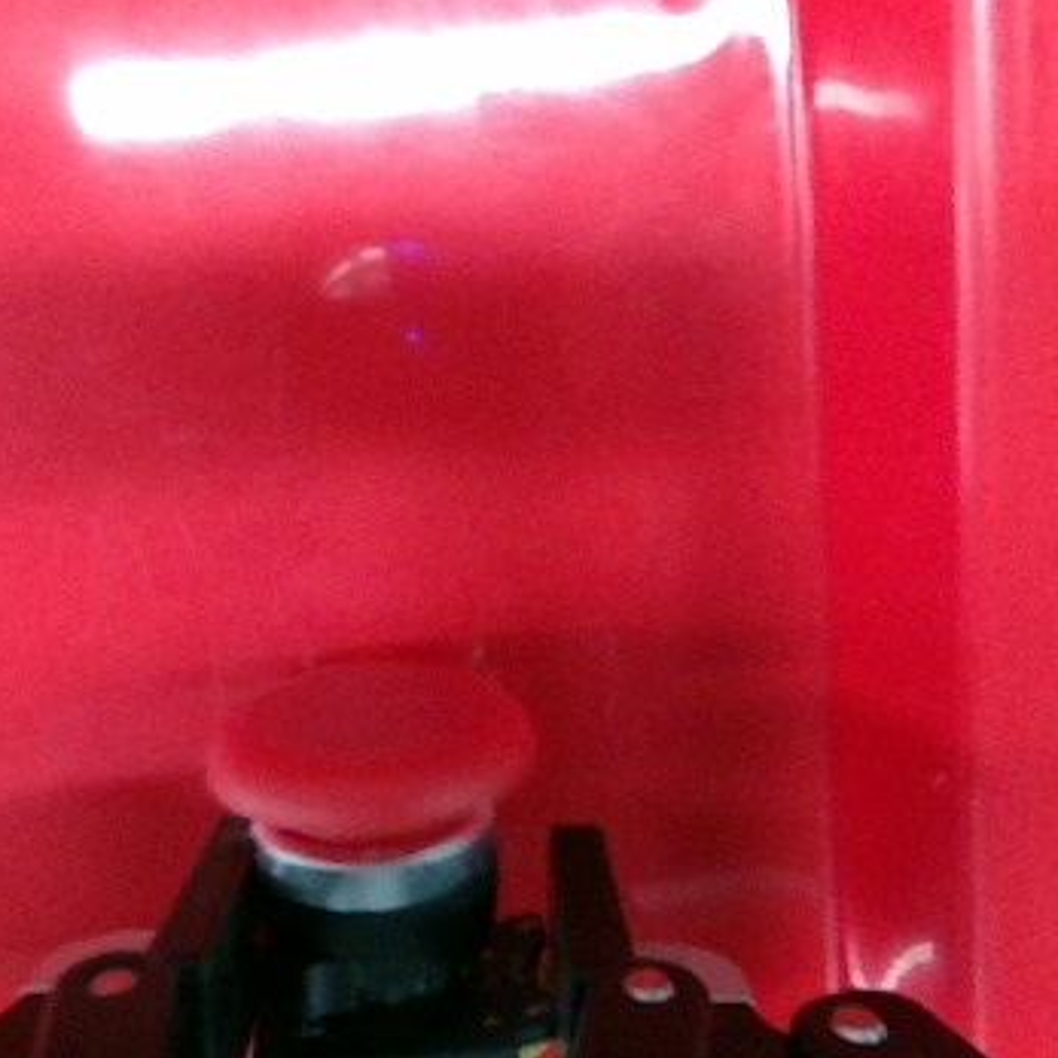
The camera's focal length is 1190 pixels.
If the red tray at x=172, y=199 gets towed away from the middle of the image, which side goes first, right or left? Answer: left
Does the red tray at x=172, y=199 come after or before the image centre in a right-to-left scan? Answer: after
